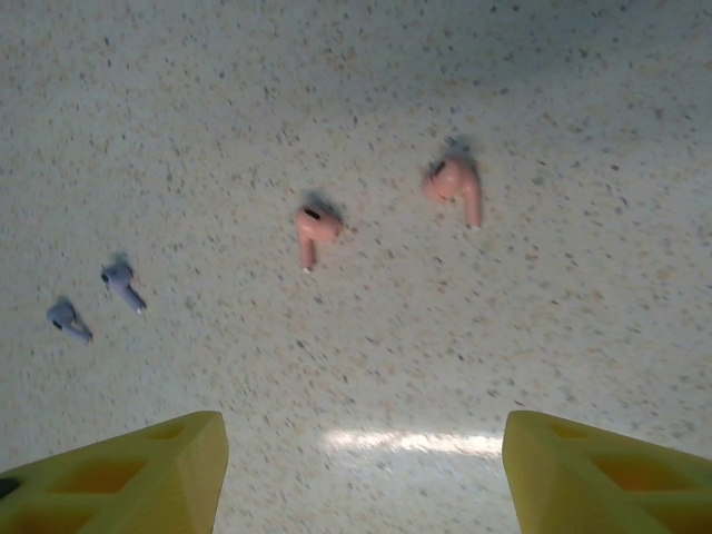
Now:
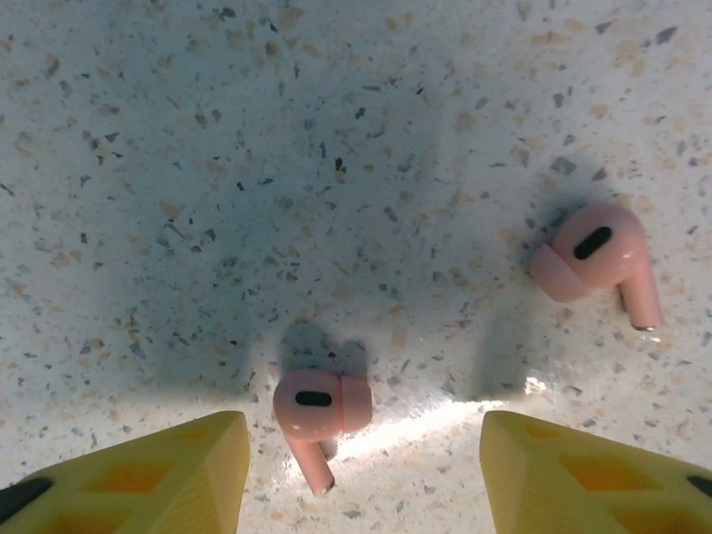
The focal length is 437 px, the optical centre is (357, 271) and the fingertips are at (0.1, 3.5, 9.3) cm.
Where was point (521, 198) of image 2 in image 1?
[429, 152]
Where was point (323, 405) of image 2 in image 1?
[316, 218]
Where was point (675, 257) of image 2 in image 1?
[498, 199]
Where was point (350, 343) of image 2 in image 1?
[340, 204]
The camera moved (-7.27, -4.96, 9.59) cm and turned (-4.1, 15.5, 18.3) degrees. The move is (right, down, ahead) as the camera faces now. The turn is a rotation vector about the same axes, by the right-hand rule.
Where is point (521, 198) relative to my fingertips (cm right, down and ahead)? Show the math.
Same point in image 1: (429, 152)
Lens distortion: small
Without the rotation = (429, 152) rotated by (4.1, -15.5, -18.3) degrees = (265, 119)
Shift in x = 265 − 521 = -256 px
Pixels from centre = 265 − 357 = -92 px
Depth = (focal length × move right − pixels from centre × move ahead) / shift = (437 × (-7.27) − (-92) × 9.59) / (-256) = (-3176.99 − (-882.28)) / (-256) = -2294.71 / (-256) = 9.0 cm
Right of the camera = (x − centre x) × depth / focal length = (521 − 357) × 9.0 / 437 = 3.4 cm
Down from the camera = (y − centre y) × depth / focal length = (198 − 271) × 9.0 / 437 = -1.5 cm
From the fingertips = (right, down, depth) − fingertips = (3.4, -1.5, 9.0) − (0.1, 3.5, 9.3) = (3.3, -5.0, -0.3) cm
Would the fingertips close on that exact spot? no
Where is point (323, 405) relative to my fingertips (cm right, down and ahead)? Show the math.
Same point in image 1: (316, 218)
Lens distortion: small
Without the rotation = (316, 218) rotated by (4.1, -15.5, -18.3) degrees = (170, 218)
Shift in y = 218 − 405 = -187 px
Pixels from centre = 218 − 271 = -53 px
Depth = (focal length × move down − pixels from centre × move ahead) / shift = (437 × (-4.96) − (-53) × 9.59) / (-187) = (-2167.52 − (-508.27)) / (-187) = -1659.25 / (-187) = 8.9 cm
Right of the camera = (x − centre x) × depth / focal length = (323 − 357) × 8.9 / 437 = -0.7 cm
Down from the camera = (y − centre y) × depth / focal length = (405 − 271) × 8.9 / 437 = 2.7 cm
From the fingertips = (right, down, depth) − fingertips = (-0.7, 2.7, 8.9) − (0.1, 3.5, 9.3) = (-0.8, -0.8, -0.4) cm
Would the fingertips close on that exact spot? yes
